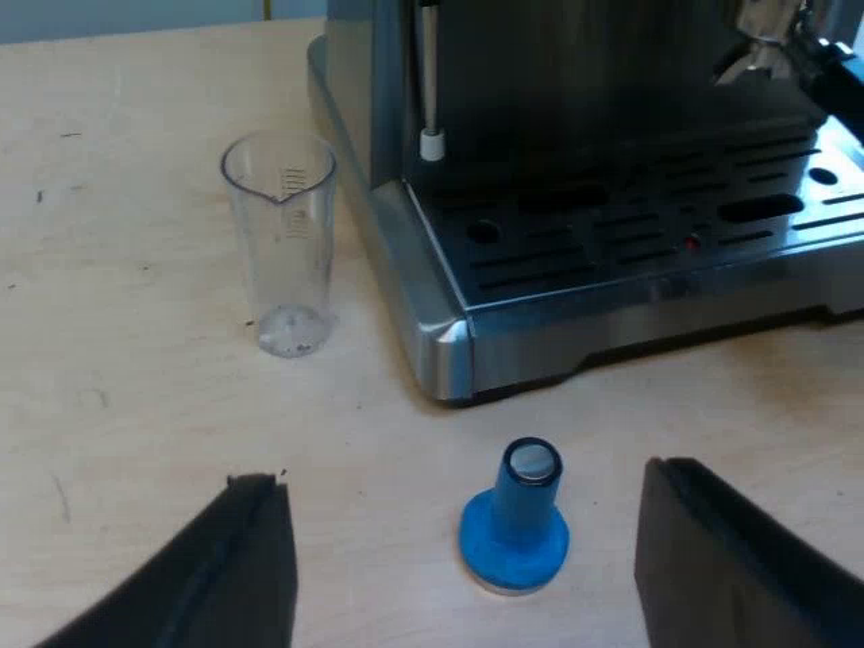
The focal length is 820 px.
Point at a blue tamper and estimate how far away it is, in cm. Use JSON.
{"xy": [515, 523], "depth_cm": 34.5}
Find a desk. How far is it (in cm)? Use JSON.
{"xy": [122, 407], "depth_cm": 42.1}
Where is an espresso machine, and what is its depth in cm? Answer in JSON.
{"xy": [608, 282], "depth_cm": 42.7}
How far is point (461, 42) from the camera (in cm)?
42.8
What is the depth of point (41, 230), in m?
0.508
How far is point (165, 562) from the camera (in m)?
0.090
